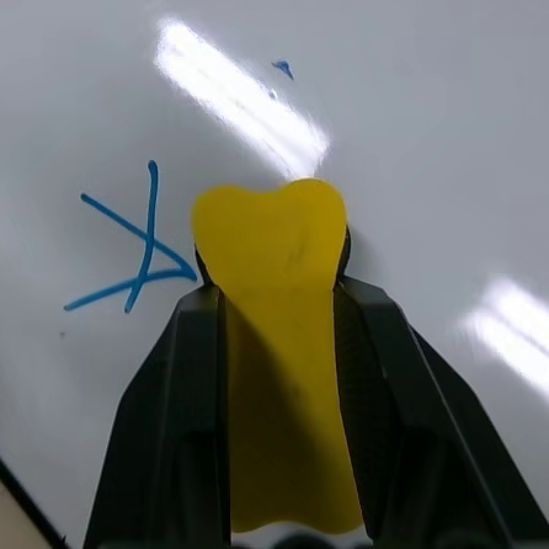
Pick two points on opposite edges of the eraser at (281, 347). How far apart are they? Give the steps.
Real size ≈ 6.3 cm
Opposite edges: (266, 191), (298, 522)
Apparent size = sqrt((298 - 266)^2 + (522 - 191)^2) = 333 px
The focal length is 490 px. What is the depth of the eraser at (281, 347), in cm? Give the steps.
Distance from the camera = focal length * real size / apparent size = 490 * 6.3 / 333 = 9.3 cm
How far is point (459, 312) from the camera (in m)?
0.115
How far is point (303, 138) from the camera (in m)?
0.126
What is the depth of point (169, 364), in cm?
7.1
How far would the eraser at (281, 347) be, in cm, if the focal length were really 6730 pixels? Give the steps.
Distance from the camera = focal length * real size / apparent size = 6730 * 6.3 / 333 = 127.3 cm
